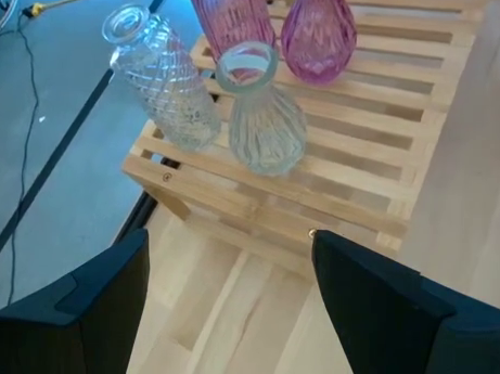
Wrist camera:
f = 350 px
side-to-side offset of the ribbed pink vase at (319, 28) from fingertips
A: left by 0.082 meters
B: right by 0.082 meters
B

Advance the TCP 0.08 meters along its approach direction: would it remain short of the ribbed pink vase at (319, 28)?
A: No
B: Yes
B

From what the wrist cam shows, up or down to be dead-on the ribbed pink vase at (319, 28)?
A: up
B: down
A

